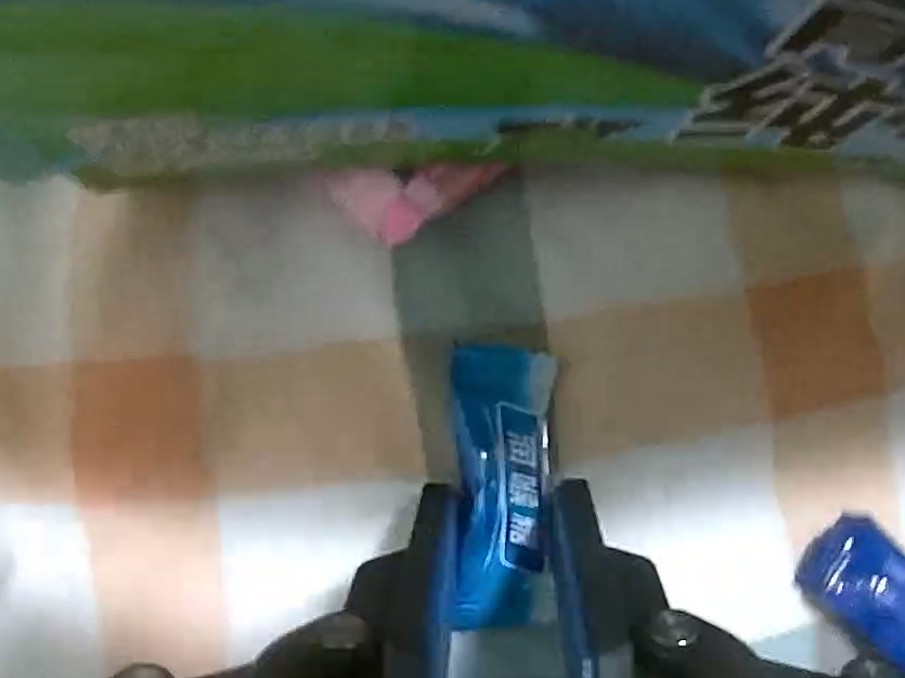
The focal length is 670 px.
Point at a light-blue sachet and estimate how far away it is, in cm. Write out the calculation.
Position in the image: (496, 409)
Edges: (501, 626), (502, 345)
Apparent size = sqrt((502 - 501)**2 + (626 - 345)**2) = 281 px
True size ~ 5.3 cm
Depth = focal length * true size / apparent size = 670 * 5.3 / 281 = 12.6 cm
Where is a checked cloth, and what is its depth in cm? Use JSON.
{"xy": [236, 344], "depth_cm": 12.8}
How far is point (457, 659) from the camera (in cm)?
11.5
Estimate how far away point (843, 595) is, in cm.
11.4
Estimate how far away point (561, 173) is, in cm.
13.9
